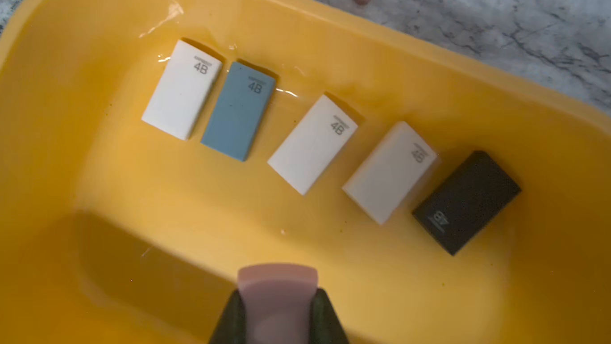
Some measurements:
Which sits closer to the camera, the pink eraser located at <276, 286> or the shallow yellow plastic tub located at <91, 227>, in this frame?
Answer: pink eraser
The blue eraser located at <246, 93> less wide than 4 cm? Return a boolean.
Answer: True
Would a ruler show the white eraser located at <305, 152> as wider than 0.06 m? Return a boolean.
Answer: False
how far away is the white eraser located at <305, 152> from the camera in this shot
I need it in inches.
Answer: 6.0
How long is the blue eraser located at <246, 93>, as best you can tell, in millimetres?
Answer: 43
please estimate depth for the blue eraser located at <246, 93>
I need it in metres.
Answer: 0.157
